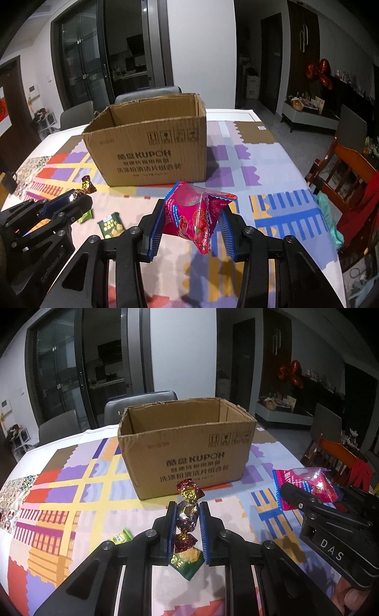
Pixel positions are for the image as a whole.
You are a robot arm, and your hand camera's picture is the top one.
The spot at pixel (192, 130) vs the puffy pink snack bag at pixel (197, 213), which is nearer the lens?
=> The puffy pink snack bag at pixel (197, 213).
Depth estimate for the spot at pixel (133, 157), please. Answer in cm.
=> Approximately 25.4 cm.
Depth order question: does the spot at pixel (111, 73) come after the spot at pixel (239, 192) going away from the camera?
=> Yes.
